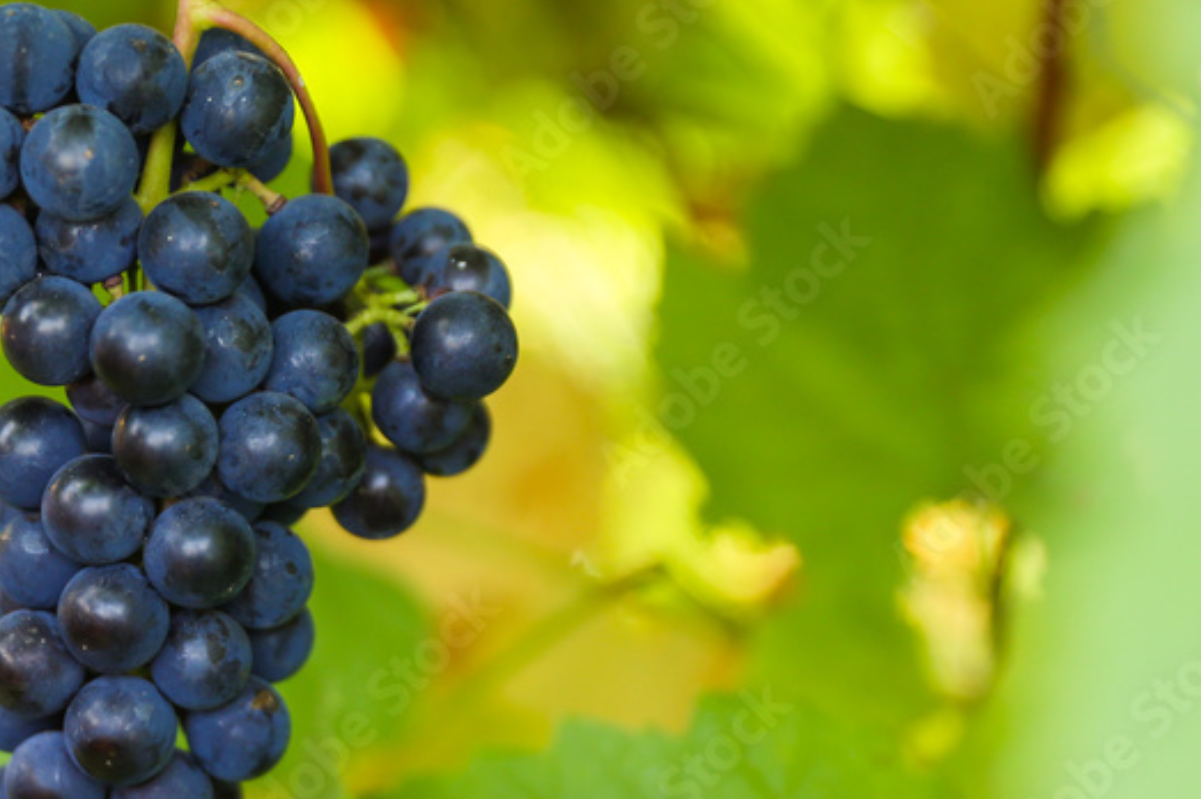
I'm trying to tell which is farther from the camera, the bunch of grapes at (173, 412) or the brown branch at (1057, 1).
The brown branch is farther.
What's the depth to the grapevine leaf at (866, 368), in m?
The depth is 0.40 metres.
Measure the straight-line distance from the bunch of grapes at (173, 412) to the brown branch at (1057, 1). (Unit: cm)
They're about 23 centimetres apart.
